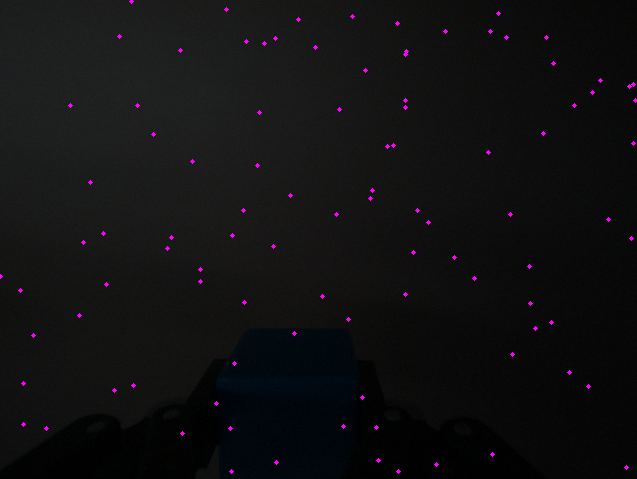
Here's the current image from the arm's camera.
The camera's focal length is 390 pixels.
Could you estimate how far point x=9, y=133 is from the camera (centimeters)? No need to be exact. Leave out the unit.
30
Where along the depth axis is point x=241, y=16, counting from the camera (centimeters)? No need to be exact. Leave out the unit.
26
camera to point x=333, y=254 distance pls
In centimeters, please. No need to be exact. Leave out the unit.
29
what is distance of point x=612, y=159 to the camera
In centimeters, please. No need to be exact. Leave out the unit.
25
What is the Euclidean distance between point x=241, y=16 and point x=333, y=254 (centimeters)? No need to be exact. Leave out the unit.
18
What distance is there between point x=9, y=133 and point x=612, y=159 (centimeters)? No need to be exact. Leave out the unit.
44
